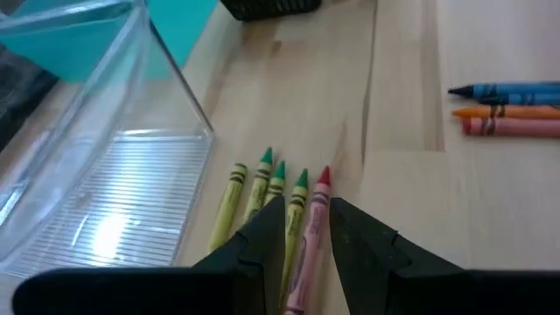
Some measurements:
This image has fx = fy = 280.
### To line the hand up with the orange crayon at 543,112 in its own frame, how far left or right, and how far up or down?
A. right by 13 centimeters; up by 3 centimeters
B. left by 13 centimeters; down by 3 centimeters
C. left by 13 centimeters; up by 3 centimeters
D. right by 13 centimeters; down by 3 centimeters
A. right by 13 centimeters; up by 3 centimeters

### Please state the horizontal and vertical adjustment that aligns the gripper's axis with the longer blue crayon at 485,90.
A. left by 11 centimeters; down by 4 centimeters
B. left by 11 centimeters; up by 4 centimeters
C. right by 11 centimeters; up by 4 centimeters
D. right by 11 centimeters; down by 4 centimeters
C. right by 11 centimeters; up by 4 centimeters

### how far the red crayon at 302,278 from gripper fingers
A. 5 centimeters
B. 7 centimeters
A. 5 centimeters

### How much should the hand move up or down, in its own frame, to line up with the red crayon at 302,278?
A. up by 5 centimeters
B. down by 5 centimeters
B. down by 5 centimeters

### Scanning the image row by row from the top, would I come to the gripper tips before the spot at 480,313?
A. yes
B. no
A. yes

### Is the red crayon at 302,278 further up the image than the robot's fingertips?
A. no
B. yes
A. no

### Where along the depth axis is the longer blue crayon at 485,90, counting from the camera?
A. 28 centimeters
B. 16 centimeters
B. 16 centimeters

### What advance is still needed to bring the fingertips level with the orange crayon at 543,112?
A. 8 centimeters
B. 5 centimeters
B. 5 centimeters

